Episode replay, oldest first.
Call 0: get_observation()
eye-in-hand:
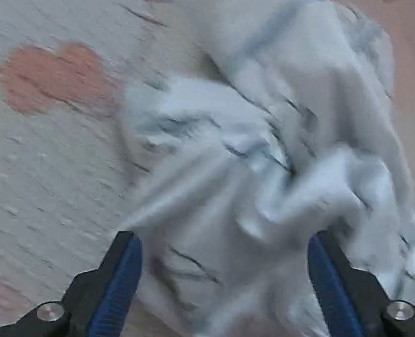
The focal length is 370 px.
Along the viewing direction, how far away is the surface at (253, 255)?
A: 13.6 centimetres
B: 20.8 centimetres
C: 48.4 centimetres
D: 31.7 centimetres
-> A
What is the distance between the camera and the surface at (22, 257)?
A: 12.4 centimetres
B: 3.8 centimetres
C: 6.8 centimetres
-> A
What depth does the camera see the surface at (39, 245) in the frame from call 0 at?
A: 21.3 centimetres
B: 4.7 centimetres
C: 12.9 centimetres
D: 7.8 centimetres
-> C
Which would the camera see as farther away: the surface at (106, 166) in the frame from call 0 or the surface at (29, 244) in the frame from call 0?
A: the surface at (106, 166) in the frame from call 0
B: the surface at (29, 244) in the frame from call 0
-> A
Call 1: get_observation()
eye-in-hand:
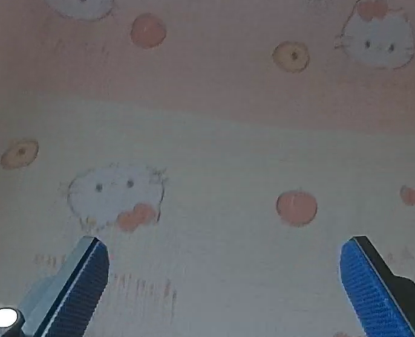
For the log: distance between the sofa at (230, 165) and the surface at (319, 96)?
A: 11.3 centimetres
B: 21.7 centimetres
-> B
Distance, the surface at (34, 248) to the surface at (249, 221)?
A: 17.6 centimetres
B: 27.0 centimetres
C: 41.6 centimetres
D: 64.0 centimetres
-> B
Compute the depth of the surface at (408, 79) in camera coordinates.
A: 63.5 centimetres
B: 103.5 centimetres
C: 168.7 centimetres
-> A
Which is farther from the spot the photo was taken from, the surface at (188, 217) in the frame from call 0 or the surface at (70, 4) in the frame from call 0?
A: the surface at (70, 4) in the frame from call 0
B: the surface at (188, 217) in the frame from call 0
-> A
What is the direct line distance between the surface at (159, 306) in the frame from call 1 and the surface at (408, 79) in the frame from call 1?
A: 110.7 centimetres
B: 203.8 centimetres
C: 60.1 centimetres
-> C
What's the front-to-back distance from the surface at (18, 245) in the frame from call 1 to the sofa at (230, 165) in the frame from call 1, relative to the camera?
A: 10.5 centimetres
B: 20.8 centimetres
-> A
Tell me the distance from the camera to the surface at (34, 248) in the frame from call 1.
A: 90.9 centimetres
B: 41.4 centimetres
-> B
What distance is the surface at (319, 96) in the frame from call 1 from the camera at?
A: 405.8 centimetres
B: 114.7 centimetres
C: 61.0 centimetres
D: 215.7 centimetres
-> C
